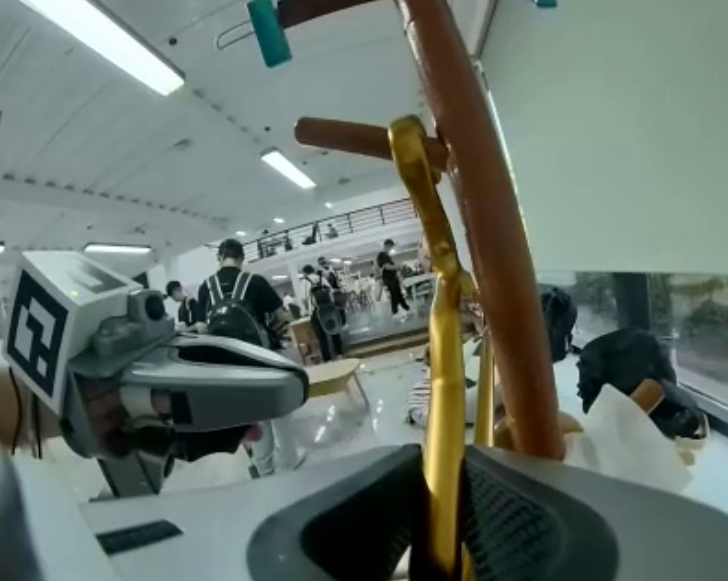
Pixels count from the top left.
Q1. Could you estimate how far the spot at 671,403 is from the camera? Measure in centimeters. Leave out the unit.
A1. 48.9

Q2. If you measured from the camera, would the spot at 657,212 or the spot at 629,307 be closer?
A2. spot at 657,212

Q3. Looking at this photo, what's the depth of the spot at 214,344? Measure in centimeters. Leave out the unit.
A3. 18.8

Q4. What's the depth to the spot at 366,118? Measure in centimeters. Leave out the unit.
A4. 301.1

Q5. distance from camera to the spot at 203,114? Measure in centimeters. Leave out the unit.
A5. 231.2

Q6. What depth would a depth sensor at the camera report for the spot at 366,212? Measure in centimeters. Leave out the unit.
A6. 545.4

